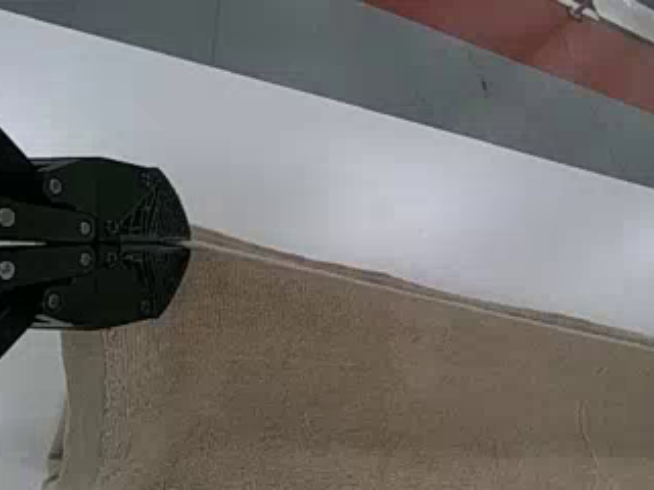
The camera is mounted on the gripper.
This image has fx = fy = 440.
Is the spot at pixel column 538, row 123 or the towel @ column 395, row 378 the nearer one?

The towel @ column 395, row 378

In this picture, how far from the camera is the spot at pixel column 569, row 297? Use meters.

~0.448 m

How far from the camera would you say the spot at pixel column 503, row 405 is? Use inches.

~13.0 in

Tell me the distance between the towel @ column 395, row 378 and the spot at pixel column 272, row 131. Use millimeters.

~230 mm

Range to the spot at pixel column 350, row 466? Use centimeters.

~28.2 cm

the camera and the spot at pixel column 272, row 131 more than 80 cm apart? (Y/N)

N

